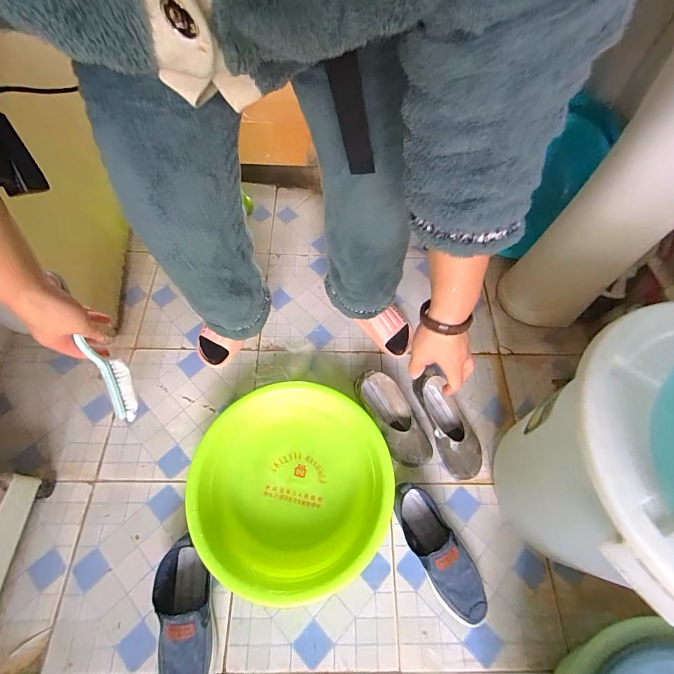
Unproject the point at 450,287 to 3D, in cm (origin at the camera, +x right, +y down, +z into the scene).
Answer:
(12.2, -5.2, 37.8)

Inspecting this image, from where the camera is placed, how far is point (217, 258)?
55.7 cm

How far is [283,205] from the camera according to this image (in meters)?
1.081

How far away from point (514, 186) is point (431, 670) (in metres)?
0.767

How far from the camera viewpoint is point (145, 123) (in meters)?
0.405

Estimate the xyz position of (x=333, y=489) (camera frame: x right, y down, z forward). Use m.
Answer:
(-0.008, 0.312, 0.725)

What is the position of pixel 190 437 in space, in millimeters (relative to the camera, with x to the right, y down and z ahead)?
(-317, 216, 764)

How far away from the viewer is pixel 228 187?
1.650 feet

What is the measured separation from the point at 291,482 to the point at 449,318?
511 millimetres

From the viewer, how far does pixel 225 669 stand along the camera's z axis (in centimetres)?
59.8

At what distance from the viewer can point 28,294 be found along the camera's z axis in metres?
0.365

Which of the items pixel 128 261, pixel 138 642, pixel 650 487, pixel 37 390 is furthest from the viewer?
pixel 128 261

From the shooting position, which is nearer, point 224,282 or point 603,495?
point 603,495

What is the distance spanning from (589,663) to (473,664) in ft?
0.607

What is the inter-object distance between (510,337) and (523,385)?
12.6cm

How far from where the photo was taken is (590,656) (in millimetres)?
593

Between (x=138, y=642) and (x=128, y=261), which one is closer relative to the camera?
(x=138, y=642)

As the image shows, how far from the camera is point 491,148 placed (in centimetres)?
28.0

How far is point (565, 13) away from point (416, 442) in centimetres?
68.1

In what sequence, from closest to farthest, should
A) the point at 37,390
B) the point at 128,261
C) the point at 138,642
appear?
the point at 138,642 → the point at 37,390 → the point at 128,261

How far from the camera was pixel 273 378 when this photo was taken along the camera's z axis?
832 mm

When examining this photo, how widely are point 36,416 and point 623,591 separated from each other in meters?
1.170

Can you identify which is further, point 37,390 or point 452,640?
point 37,390
